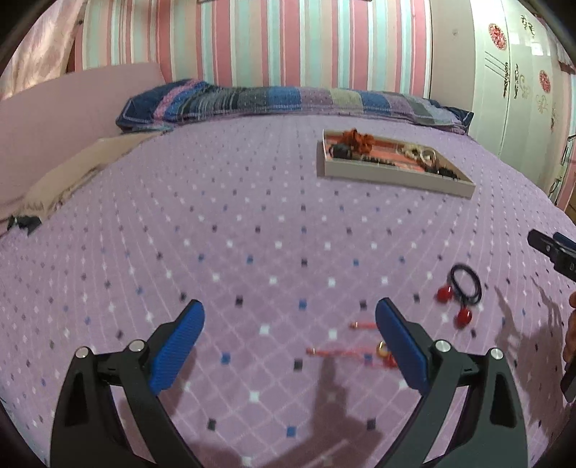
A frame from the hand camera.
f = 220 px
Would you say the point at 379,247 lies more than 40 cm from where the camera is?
No
